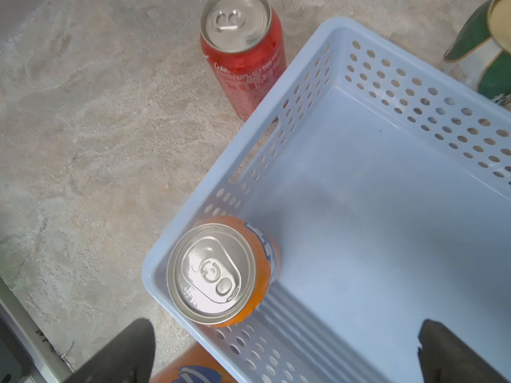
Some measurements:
Is the orange can located at 225,258 on the left or right of the gripper as seen in the photo?
=> Left
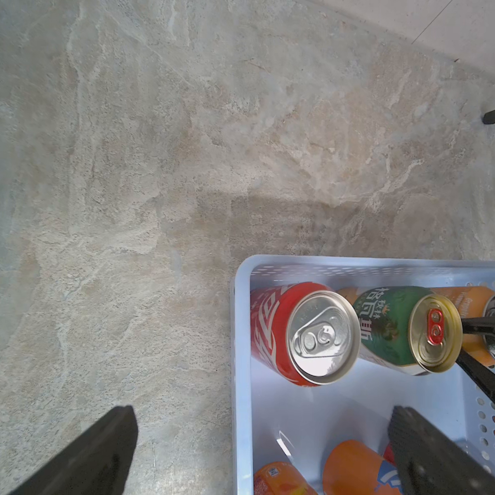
Is the red can located at 304,320 on the left or right of the gripper as seen in the photo?
=> Right
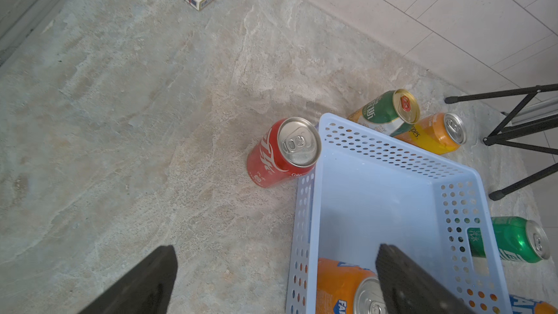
Is the green can located at 391,113 on the left or right of the gripper as seen in the photo?
=> Right
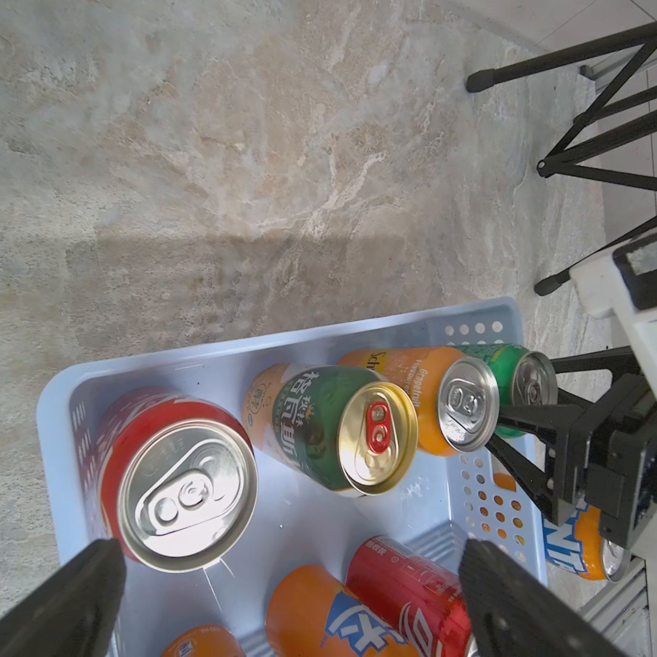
Is the yellow-orange can located at 449,381 on the left or right of the gripper as seen in the photo?
=> Right
